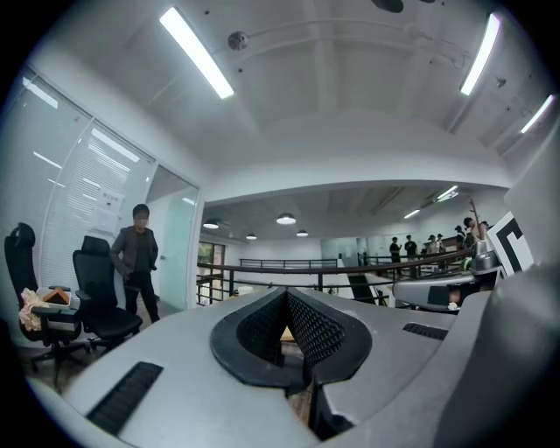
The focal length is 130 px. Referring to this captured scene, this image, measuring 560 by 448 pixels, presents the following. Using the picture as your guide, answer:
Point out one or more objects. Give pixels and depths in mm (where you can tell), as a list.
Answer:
- person [135,260]
- railing [350,271]: 1481 mm

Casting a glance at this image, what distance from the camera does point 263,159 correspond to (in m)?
2.186

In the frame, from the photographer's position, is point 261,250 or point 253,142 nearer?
point 253,142

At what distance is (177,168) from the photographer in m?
1.654

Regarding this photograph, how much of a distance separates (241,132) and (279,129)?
2.449 feet

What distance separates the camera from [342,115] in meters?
1.945

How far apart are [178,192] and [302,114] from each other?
2.624 m

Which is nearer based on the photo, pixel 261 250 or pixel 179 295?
pixel 179 295

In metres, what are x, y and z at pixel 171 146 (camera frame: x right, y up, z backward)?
(-1.718, 1.178, -1.489)

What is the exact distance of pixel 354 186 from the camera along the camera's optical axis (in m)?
1.765

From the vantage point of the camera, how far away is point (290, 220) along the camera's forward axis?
3.496 metres

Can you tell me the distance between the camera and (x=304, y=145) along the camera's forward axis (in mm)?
2029

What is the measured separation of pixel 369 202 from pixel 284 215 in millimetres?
3946

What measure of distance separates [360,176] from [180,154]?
2764mm

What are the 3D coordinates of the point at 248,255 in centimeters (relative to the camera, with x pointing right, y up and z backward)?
(-192.8, -181.2, -712.6)

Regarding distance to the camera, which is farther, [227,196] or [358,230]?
[358,230]

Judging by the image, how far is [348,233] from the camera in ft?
20.379

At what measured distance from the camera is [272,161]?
2118 millimetres
